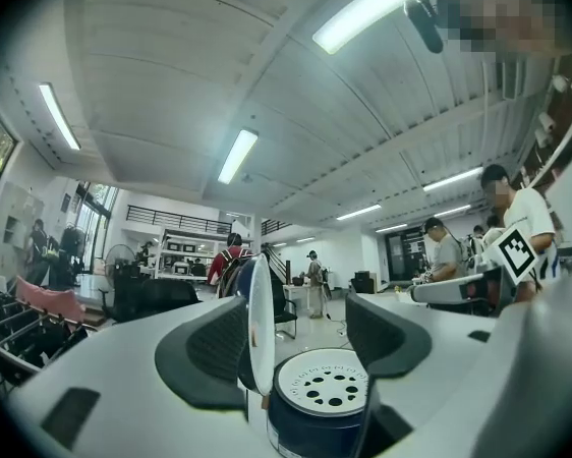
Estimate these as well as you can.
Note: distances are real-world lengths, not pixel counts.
Measure how far point (256, 218) and point (370, 225) are from each other.
About 13.1ft.

How much distance separates the camera from point (256, 218)?
About 13.0ft.

Give me the range from the camera to point (213, 152).
About 6.4ft.

Let me know the depth of point (283, 319).
About 7.3ft.

